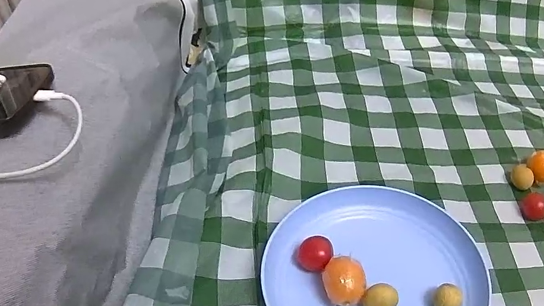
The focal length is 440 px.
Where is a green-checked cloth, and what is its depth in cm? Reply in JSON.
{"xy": [427, 1], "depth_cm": 60.3}
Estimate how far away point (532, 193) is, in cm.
40.0
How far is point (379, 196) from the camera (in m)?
0.409
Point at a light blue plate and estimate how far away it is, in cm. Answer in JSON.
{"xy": [408, 245], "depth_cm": 38.5}
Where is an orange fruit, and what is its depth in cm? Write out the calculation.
Location: (345, 280)
Edge pixels: (323, 285), (365, 277)
Size in the image = √((365 − 323)² + (285 − 277)²) = 43 px
Real size ≈ 3.5 cm
Distance from the camera = focal length × real size ÷ size in the image = 440 × 3.5 ÷ 43 = 35.8 cm
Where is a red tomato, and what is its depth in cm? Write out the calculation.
Location: (315, 250)
Edge pixels: (303, 268), (326, 237)
Size in the image = √((326 − 303)² + (268 − 237)²) = 39 px
Real size ≈ 3.3 cm
Distance from the camera = focal length × real size ÷ size in the image = 440 × 3.3 ÷ 39 = 37.2 cm
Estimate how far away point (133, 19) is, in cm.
43.0
